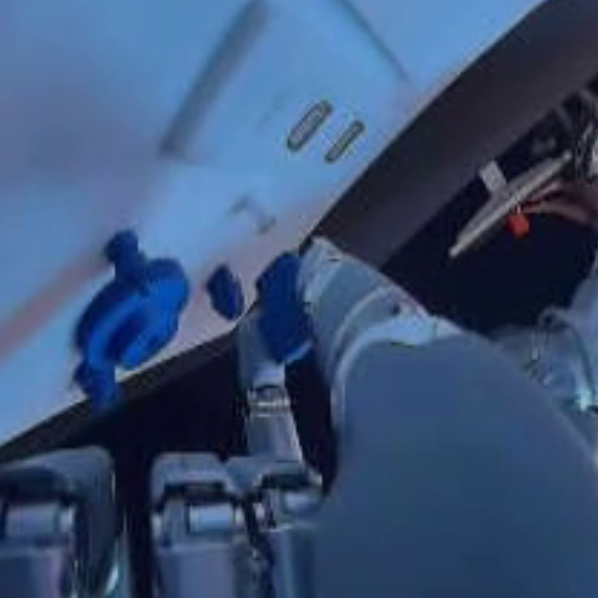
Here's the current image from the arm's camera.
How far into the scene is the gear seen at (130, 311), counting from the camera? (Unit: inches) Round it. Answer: 7
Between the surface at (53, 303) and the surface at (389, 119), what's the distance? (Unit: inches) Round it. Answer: 7
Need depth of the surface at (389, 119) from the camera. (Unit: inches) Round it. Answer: 9
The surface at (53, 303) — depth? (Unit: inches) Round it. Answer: 6
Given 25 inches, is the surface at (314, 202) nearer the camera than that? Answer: yes
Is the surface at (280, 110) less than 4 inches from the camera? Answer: no
